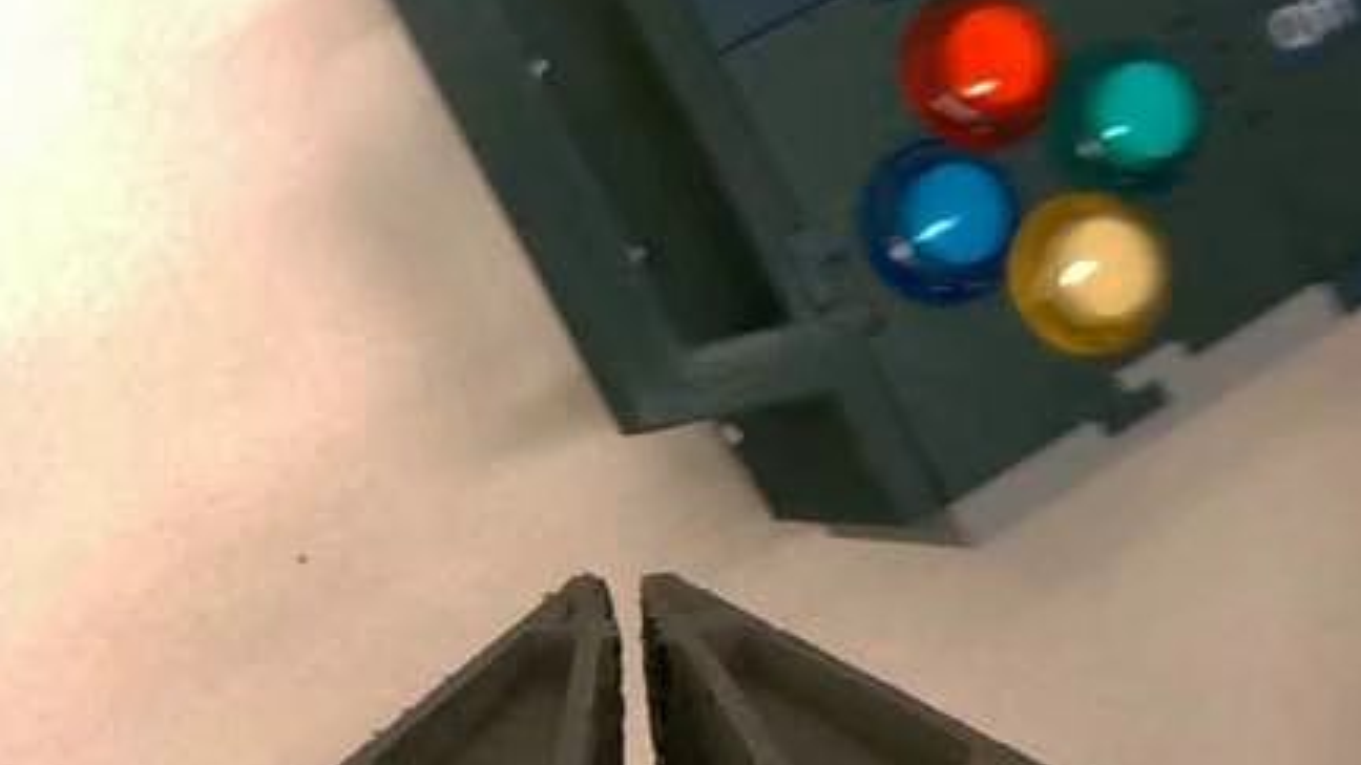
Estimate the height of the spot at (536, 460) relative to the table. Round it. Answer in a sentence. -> Its height is 0.00 meters.
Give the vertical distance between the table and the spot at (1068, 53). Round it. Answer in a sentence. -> Its height is 0.09 meters.
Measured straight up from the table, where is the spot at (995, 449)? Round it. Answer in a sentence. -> It's 0.09 meters up.
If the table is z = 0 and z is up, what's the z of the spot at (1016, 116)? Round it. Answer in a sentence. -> Its height is 0.09 meters.
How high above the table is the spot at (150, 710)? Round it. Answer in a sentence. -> It's 0.00 meters up.
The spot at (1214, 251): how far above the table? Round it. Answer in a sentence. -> Its height is 0.09 meters.
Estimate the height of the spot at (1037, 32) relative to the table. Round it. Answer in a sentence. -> It's 0.10 meters up.
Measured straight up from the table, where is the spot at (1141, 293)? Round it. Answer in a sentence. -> Its height is 0.10 meters.
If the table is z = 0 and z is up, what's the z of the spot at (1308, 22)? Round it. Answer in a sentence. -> It's 0.09 meters up.
